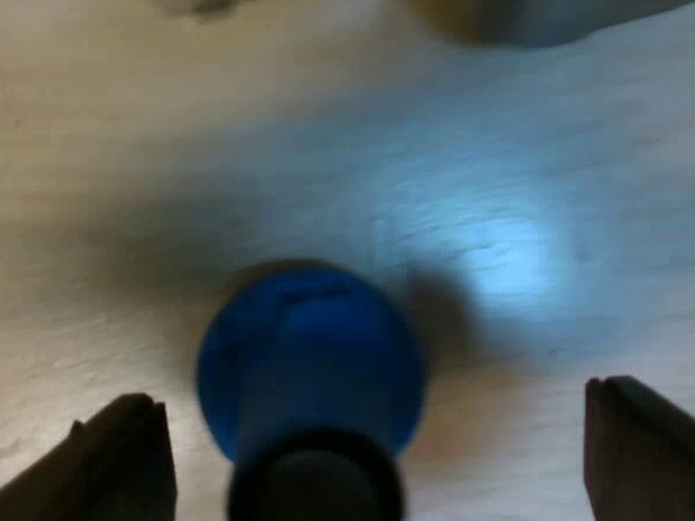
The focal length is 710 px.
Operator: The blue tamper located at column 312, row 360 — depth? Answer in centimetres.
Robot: 13.1
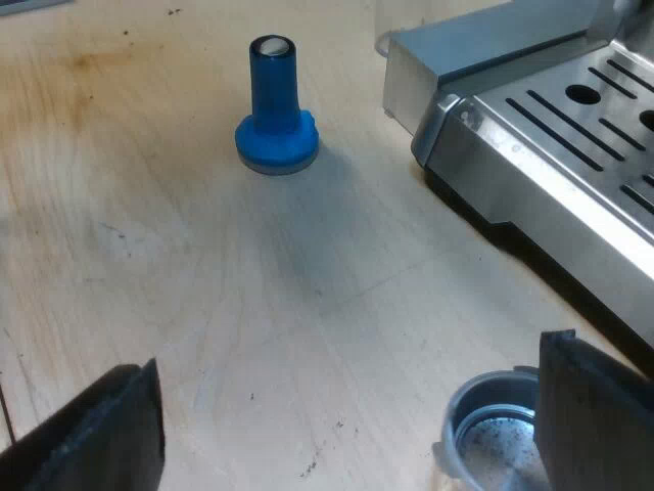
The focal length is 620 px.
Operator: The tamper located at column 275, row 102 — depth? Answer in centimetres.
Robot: 35.2
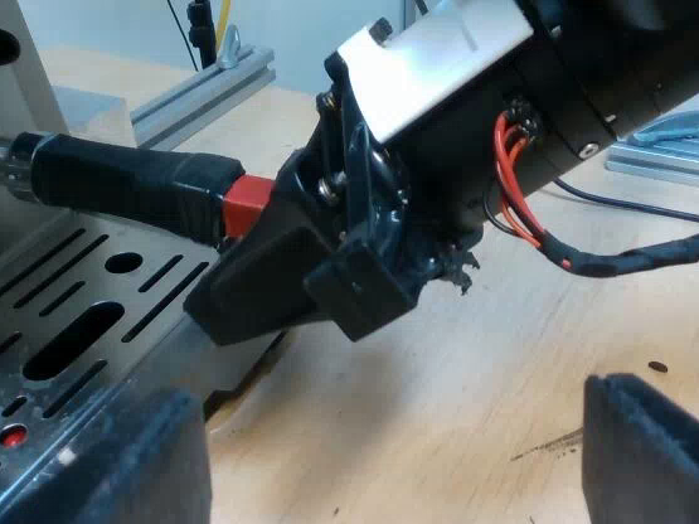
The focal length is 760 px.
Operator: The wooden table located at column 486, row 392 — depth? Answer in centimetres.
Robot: 39.2
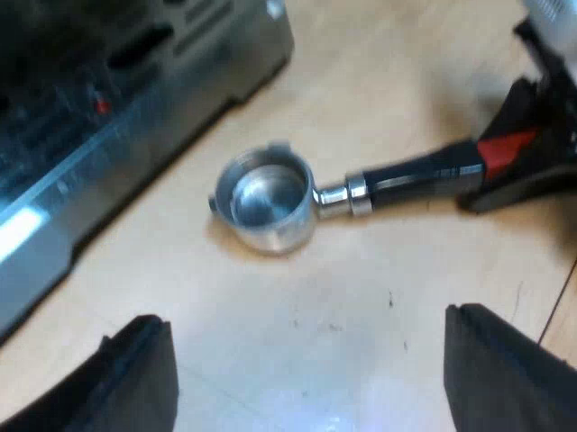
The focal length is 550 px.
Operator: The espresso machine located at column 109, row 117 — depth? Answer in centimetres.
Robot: 32.6
